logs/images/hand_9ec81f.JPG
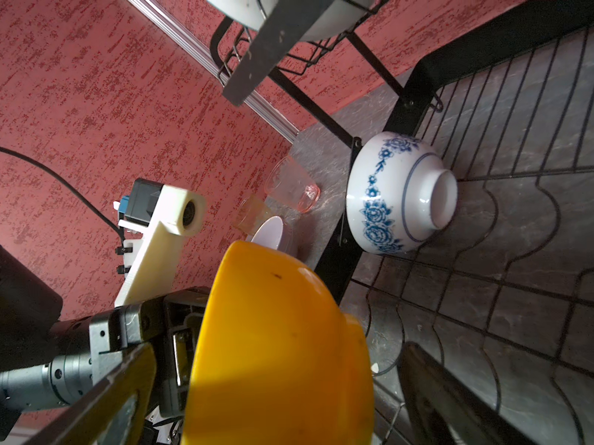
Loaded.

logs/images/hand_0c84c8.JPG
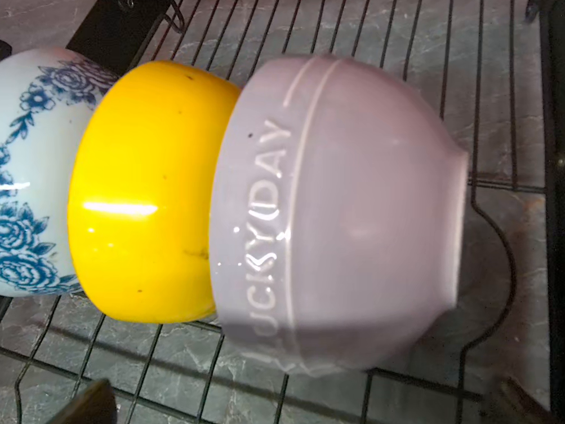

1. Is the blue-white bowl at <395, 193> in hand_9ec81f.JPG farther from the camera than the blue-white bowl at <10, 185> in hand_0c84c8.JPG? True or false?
True
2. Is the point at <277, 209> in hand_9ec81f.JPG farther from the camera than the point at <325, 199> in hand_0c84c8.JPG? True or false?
True
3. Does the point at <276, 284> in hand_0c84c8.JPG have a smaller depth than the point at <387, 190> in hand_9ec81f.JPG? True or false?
True
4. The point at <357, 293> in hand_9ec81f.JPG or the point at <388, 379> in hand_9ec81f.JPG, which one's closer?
The point at <388, 379> in hand_9ec81f.JPG
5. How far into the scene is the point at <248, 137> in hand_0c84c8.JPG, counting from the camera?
10.6 centimeters
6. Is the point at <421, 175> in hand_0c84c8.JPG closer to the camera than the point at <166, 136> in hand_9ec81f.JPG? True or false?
True
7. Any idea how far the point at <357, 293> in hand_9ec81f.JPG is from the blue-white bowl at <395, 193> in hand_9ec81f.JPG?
13.5 centimeters
